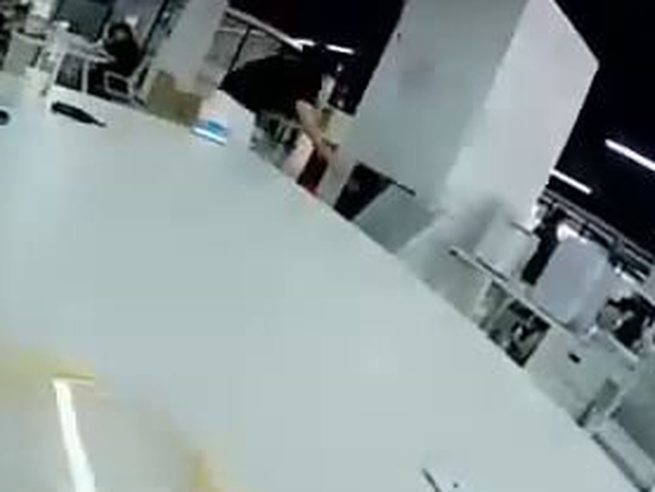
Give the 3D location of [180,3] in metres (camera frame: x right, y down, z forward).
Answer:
(-1.769, -3.342, 5.999)

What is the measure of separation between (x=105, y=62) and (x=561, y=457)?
535.9 cm

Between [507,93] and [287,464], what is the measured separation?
308.0 cm

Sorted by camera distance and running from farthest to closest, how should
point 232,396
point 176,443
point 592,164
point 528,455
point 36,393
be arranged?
point 592,164
point 528,455
point 232,396
point 176,443
point 36,393

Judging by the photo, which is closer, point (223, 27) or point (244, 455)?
point (244, 455)

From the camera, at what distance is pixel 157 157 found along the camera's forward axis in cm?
107.9

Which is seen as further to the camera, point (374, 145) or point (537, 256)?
point (374, 145)

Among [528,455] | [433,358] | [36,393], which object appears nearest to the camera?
[36,393]

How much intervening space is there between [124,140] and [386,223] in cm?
108.1

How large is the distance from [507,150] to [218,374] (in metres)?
3.118

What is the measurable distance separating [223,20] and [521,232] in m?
5.157

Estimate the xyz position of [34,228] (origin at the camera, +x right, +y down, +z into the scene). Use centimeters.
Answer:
(-31.0, -2.6, 46.8)

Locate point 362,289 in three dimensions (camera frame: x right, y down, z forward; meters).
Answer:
(0.063, 0.076, 0.880)

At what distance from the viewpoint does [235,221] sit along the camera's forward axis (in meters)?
0.883

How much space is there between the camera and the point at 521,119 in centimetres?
309.2

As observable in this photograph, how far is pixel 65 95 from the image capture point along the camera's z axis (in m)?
1.353

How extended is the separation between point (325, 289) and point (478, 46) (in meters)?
2.803

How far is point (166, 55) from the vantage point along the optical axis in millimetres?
6032

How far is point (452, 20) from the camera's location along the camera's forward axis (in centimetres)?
318.4

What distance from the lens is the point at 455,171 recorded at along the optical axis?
296.6cm

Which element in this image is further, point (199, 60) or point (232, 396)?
point (199, 60)

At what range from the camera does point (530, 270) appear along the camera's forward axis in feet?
9.240

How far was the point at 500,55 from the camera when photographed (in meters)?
2.847
